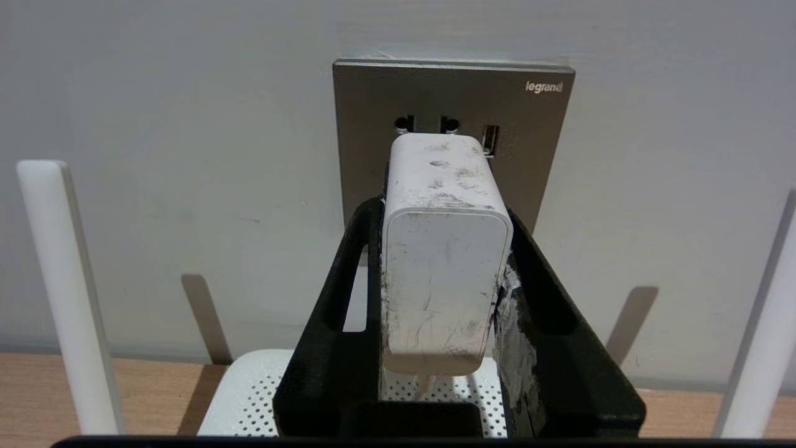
1. If a vertical crop line were drawn between the router and the wall socket, which side, right or left, should you keep to retain the wall socket?
right
2. If the router started tipping sideways toward the adapter, which side of the router, right or left as the camera sees it, would need a brace?
right
3. If paint floods the photo upward from the bottom, does the router stay clear of it longer than the wall socket?
no
4. Suppose a sound pulse were emitted from the camera. Which would it hit sooner, the adapter or the wall socket?
the adapter
5. In standard image coordinates, where y grows downward, which of the router or the wall socket has the smaller y value?
the wall socket
